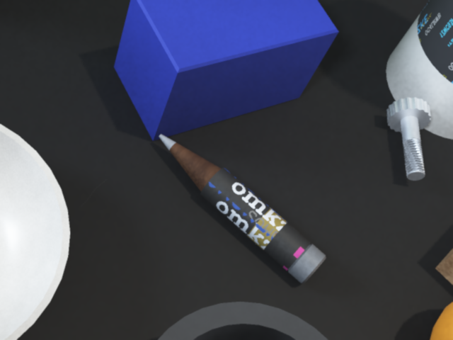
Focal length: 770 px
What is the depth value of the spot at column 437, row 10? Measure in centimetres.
Approx. 41.5 centimeters.
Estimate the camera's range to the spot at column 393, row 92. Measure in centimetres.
Approx. 45.8 centimeters.
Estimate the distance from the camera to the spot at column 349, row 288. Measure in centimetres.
Approx. 38.4 centimeters.
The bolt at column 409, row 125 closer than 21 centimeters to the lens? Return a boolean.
False
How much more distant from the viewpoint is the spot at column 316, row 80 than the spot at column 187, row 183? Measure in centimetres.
Approx. 6.0 centimeters.
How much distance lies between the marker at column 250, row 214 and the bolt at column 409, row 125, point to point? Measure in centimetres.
Approx. 11.7 centimeters.
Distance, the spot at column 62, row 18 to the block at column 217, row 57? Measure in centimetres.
Approx. 11.0 centimeters.
